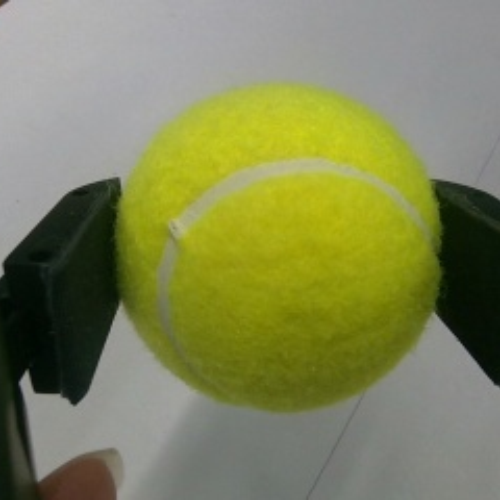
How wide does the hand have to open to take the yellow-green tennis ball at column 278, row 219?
6.6 centimeters
